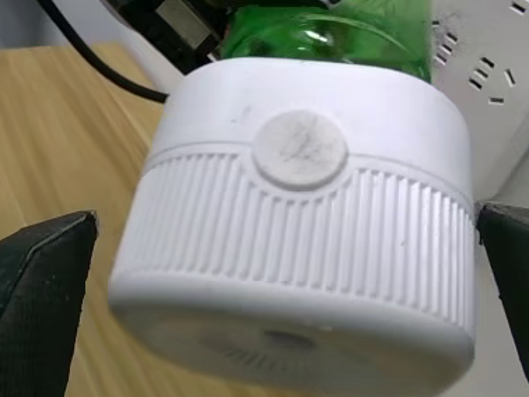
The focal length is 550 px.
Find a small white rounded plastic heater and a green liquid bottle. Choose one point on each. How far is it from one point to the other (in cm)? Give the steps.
Small white rounded plastic heater: at (295, 252), depth ≈ 7.1 cm
Green liquid bottle: at (379, 28), depth ≈ 10.3 cm
Offset across the image ≈ 4.2 cm
Depth offset = 10.3 - 7.1 = 3.2 cm
Straight-line distance = √(offset across the image² + depth offset²) = √(4.2² + 3.2²) = 5.3 cm
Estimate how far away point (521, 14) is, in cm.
24.4
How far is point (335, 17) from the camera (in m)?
0.102
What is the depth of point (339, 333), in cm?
7.1
